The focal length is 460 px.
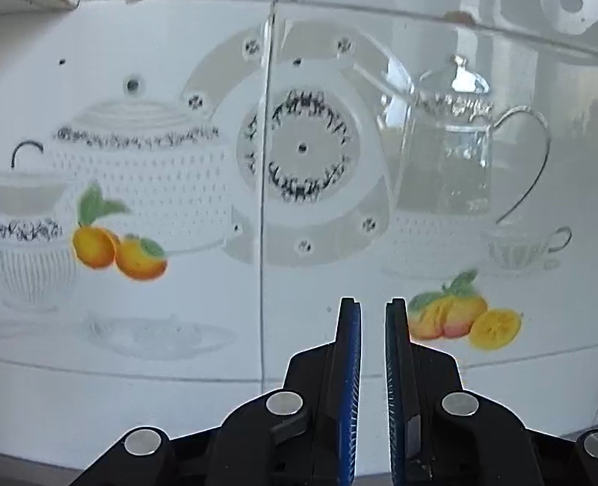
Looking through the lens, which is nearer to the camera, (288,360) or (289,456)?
(289,456)

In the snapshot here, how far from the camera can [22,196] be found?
26.3 centimetres

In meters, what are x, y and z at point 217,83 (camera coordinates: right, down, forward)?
(-0.050, -0.091, 0.255)

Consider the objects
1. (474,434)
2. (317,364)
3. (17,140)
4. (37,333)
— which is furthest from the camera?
(37,333)

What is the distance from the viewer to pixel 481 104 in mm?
272

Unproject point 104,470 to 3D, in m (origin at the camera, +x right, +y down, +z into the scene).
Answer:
(-0.034, 0.038, 0.066)

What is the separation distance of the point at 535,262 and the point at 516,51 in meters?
0.16

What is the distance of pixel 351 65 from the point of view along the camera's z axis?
0.847ft

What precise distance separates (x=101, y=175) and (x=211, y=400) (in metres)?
0.17

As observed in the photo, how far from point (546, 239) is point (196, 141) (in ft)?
0.84

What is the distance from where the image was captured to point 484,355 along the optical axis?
1.099 feet

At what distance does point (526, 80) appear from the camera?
10.59 inches

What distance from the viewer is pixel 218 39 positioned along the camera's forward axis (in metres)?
0.25

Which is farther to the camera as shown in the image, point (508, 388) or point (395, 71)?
point (508, 388)

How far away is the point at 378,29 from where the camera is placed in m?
0.25

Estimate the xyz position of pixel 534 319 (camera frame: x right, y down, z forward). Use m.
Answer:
(0.184, 0.065, 0.330)

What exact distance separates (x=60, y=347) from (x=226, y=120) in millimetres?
203

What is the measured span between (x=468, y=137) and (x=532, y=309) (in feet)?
0.49

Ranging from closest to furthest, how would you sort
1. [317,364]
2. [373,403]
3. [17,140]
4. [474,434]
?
1. [474,434]
2. [317,364]
3. [17,140]
4. [373,403]

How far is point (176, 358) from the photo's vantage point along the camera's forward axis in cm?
30.9

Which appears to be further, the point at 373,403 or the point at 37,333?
the point at 373,403

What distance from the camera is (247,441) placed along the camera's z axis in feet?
0.24

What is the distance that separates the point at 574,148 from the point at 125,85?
0.31 metres
